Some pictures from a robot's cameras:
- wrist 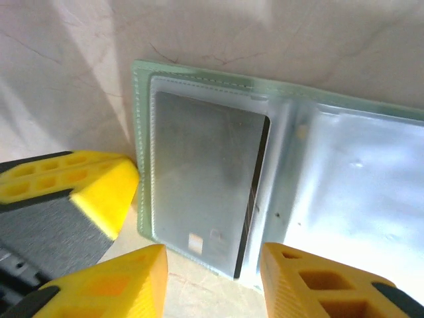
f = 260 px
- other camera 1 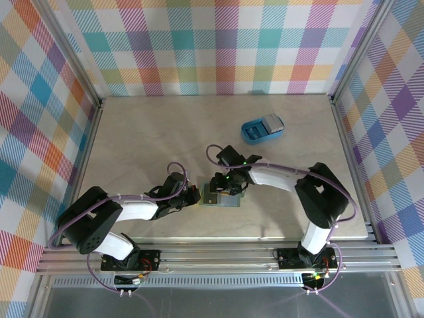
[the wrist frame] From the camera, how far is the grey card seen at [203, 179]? 12.0cm
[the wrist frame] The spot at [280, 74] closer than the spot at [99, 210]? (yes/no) yes
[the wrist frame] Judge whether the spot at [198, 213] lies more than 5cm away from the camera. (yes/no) yes
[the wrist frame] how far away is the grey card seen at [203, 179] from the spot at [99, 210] 5.0cm
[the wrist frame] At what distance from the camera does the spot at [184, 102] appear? 11.2cm
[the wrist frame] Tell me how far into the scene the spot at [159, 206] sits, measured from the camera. 14.6cm
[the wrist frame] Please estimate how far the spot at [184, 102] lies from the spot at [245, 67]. 2.9cm
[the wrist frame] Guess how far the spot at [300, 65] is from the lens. 9.2cm
